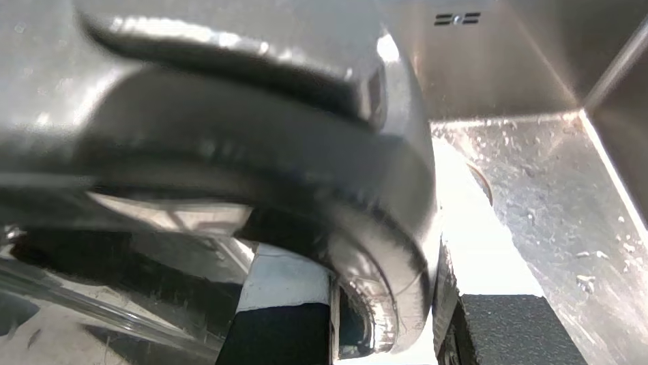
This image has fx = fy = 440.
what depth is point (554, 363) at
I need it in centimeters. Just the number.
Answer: 6.9
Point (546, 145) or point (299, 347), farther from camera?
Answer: point (546, 145)
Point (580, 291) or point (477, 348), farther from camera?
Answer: point (580, 291)
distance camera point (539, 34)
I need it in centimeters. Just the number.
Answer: 44.3
